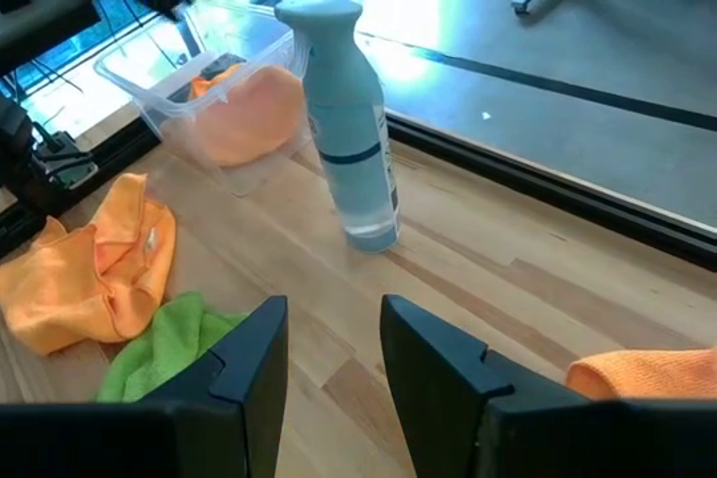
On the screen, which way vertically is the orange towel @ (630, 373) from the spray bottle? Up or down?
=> down
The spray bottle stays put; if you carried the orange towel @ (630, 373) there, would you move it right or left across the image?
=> left
